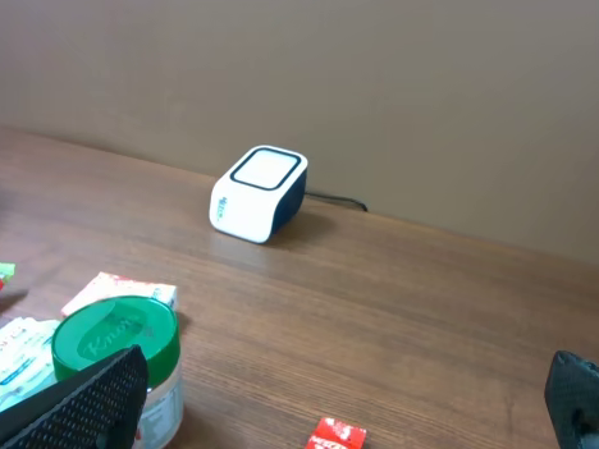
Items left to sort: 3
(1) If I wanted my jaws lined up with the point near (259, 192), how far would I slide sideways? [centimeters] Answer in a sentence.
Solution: Laterally, the point near (259, 192) lies away from the gripper tips by 11.1 cm to the left.
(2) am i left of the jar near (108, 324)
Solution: No
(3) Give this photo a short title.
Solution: Assorted items on a wooden table
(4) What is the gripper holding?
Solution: Nothing that can be seen
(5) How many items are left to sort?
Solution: There are 3 items left to sort.
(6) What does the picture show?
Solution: A wooden surface with a green-lidded jar, a white and dark blue device, and a few small packages, seen between two dark gripper fingers.
